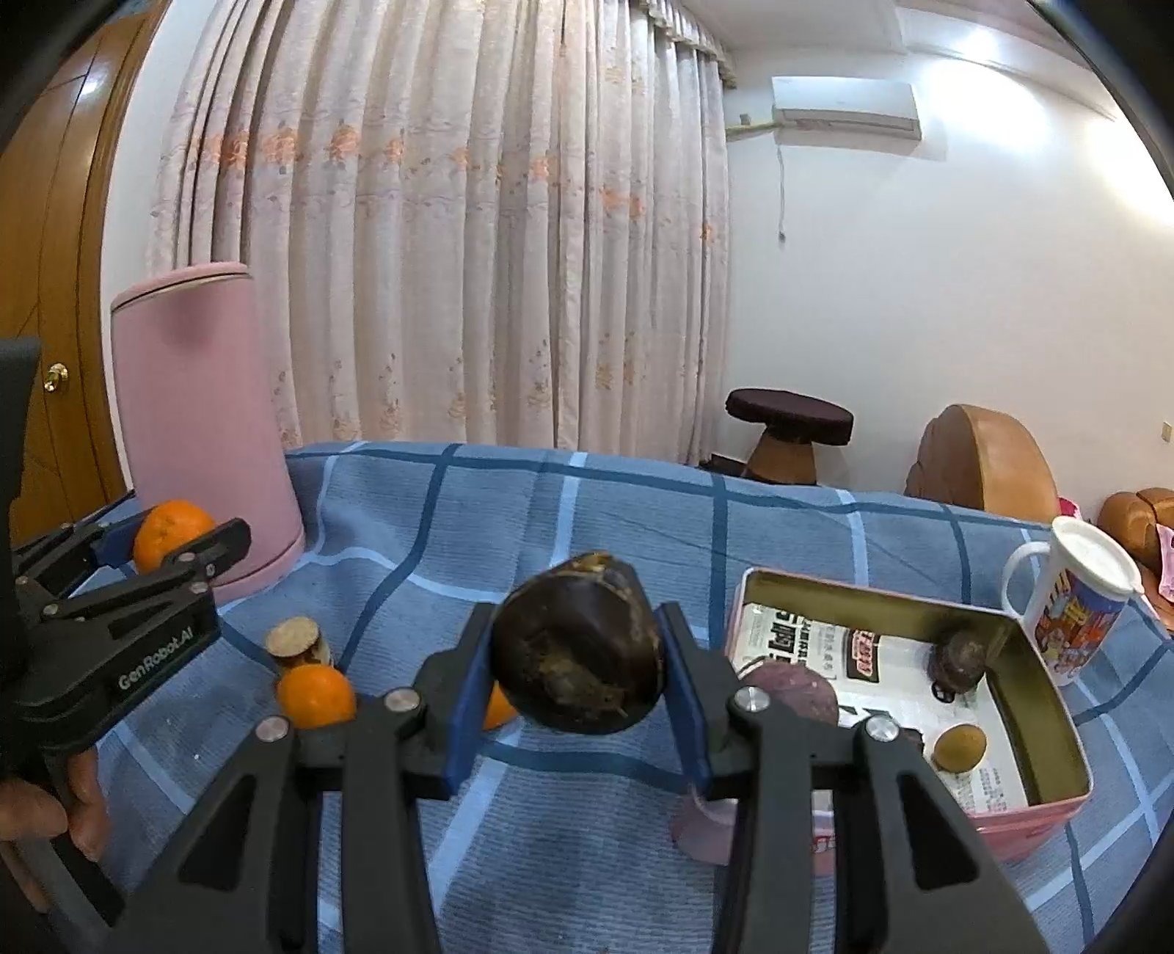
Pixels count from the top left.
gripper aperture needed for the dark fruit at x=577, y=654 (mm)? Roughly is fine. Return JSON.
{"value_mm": 40}
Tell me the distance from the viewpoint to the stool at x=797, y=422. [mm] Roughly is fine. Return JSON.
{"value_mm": 1745}
